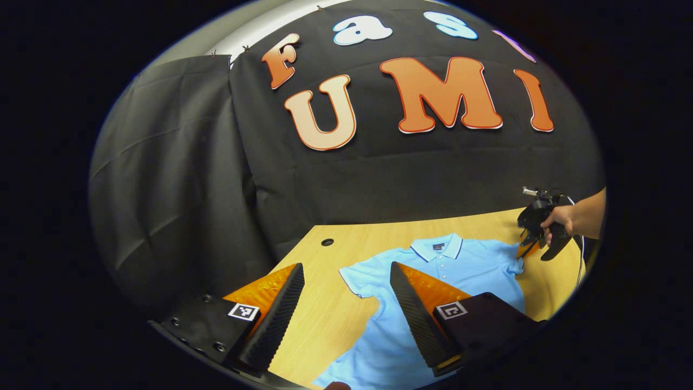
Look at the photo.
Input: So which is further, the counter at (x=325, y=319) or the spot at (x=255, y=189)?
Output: The spot at (x=255, y=189).
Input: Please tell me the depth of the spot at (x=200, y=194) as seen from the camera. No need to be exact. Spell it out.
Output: Five hundred twenty-six millimetres.
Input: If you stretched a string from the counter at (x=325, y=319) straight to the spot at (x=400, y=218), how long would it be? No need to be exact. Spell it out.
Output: Five hundred twenty-eight millimetres.
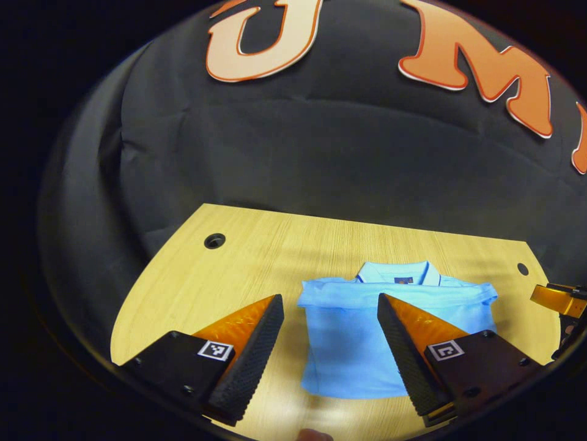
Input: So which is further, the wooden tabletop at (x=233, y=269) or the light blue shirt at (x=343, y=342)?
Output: The wooden tabletop.
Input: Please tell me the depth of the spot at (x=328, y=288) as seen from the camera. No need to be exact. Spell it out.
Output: Three hundred twenty millimetres.
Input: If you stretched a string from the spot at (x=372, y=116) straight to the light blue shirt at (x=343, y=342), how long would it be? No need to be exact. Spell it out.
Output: Four hundred thirty-four millimetres.
